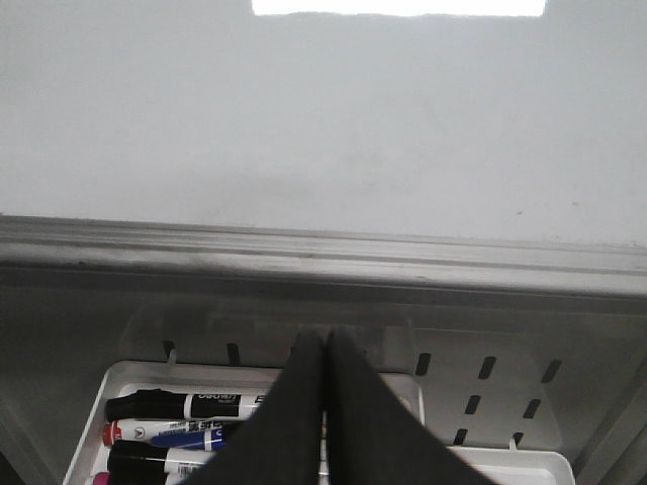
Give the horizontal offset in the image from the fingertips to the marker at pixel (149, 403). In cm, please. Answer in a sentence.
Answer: Measured sideways from the fingers, the position of the marker at pixel (149, 403) is 10.8 centimeters to the left.
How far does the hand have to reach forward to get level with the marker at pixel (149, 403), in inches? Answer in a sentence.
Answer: Looking down the gripper's axis, the fingertips are behind the marker at pixel (149, 403) by 6.0 inches.
